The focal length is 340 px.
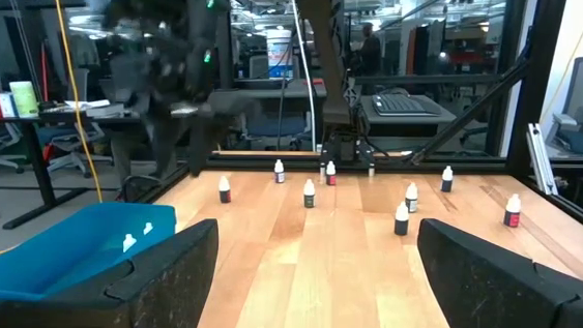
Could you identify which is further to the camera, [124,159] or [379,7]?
[379,7]

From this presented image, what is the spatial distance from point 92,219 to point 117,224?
1.23 inches

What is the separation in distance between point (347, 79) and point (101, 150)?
9.946 feet

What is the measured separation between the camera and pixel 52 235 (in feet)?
1.275

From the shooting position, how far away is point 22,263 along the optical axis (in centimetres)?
35.1

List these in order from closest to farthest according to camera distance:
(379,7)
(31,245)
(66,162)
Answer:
(31,245) → (379,7) → (66,162)

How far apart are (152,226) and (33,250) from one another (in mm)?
128

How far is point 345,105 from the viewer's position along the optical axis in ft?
2.226

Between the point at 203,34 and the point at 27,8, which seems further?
the point at 27,8

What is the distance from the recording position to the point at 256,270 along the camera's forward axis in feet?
1.343

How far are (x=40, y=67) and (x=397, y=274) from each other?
4.038 metres

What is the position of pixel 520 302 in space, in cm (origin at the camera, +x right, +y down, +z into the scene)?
(4.5, 2.7, 6.4)

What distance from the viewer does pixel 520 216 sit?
52.6cm

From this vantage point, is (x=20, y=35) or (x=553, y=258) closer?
(x=553, y=258)

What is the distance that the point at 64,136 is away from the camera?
316.6 centimetres

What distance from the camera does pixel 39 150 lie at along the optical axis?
2353 millimetres

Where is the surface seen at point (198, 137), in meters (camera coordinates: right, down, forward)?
(-0.102, -0.029, 0.369)

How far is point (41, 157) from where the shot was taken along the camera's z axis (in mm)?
2371

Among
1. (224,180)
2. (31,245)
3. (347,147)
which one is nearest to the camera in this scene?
(31,245)

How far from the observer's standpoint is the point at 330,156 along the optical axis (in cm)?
75.2

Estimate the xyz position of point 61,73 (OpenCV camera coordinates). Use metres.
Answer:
(-2.283, -0.894, 3.329)

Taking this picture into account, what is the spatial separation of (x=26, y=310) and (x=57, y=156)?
12.575 ft

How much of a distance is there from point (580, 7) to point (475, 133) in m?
1.384
